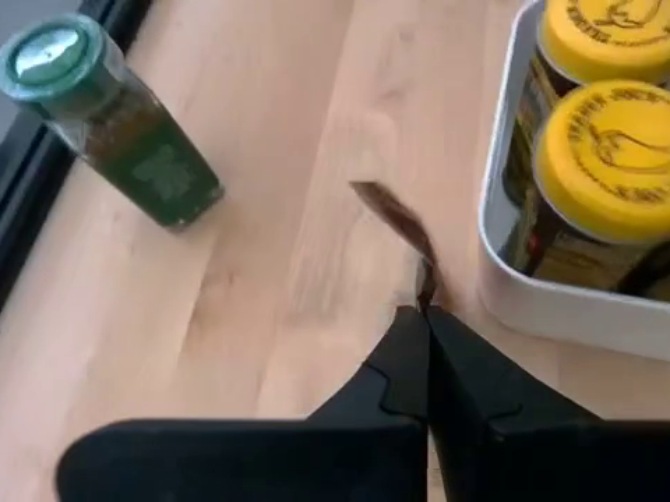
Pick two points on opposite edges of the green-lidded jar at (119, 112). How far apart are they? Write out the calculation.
Physical span ≈ 3.9 cm
Edge pixels: (79, 153), (145, 87)
Span in the image = sqrt((145 - 79)^2 + (153 - 87)^2) = 93 px
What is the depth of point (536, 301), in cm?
16.5
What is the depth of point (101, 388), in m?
0.226
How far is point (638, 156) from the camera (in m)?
0.123
